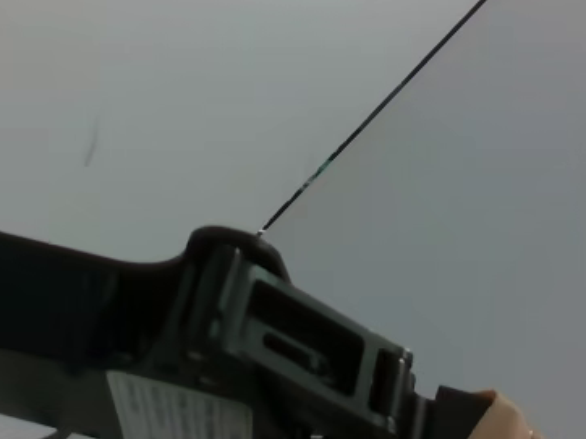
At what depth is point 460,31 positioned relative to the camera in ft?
2.844

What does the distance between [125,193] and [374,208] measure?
0.624ft

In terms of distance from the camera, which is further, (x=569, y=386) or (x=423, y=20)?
(x=423, y=20)

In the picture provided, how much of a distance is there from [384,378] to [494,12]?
0.714 meters

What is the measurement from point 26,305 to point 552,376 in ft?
1.435

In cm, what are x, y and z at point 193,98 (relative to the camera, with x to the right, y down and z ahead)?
(-7.9, -9.6, 77.5)

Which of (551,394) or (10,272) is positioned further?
(551,394)

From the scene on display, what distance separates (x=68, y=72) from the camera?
72.6cm

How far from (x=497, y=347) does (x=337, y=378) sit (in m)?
0.435

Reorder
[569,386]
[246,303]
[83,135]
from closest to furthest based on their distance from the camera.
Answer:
1. [246,303]
2. [569,386]
3. [83,135]

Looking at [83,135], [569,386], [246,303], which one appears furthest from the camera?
[83,135]

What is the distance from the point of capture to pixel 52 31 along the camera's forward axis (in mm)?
721

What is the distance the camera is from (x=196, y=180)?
77.4 centimetres

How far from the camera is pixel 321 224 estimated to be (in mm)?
760

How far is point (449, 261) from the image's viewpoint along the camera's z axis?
67.9cm

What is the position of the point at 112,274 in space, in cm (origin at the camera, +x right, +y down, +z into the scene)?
(-3.9, 1.2, 20.8)

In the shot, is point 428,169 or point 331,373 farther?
point 428,169

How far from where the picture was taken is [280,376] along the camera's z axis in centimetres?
19.0

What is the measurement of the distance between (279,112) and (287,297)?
0.626 m

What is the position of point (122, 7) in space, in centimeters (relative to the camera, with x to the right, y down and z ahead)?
(-13.1, -16.2, 74.8)

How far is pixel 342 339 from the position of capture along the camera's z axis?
19.9 cm

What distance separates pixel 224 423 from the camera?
0.675 feet
